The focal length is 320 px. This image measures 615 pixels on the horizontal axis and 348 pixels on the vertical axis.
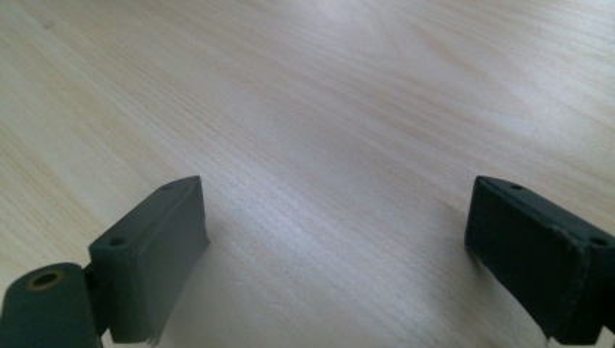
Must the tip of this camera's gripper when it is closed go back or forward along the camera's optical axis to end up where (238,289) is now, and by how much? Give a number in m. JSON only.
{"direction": "back", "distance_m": 0.018}

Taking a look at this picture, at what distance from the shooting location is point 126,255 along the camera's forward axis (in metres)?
0.06

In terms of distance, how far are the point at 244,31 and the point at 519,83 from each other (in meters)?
0.12

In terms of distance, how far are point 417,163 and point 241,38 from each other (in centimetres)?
9.8

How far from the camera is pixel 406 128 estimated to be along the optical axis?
0.398 ft

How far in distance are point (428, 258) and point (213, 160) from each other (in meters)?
0.08

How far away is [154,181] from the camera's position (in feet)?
0.37

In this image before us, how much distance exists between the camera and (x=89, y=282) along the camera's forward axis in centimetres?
5.7

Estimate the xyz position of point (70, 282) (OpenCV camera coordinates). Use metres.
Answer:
(-0.039, 0.018, 0.052)

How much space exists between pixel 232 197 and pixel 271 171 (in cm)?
1.6

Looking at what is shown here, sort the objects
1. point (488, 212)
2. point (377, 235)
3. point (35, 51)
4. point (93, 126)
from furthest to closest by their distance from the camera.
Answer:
point (35, 51) > point (93, 126) > point (377, 235) > point (488, 212)

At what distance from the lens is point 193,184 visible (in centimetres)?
8.1

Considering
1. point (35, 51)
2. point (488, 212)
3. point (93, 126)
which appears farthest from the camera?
point (35, 51)

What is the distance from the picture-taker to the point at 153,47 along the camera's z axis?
0.14 metres

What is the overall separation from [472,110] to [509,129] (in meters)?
0.01

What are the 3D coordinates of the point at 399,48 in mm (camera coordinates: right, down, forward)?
(42, -57, 142)

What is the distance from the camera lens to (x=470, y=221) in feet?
0.31

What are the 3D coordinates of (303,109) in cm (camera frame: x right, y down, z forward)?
(-0.1, -2.6, 12.6)

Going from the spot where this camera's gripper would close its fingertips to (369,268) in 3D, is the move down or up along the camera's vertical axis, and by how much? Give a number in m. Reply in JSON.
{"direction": "down", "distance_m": 0.023}

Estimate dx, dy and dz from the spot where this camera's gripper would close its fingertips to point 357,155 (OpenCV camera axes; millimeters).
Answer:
(10, -13, 4)

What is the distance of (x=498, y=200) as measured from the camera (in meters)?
0.07

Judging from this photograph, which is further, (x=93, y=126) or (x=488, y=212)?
(x=93, y=126)

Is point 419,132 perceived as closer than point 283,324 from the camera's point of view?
No

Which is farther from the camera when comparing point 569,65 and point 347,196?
point 569,65

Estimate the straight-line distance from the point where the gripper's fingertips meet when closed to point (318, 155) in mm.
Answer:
14

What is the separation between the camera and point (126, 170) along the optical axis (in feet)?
0.37

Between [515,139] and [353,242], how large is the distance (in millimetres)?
75
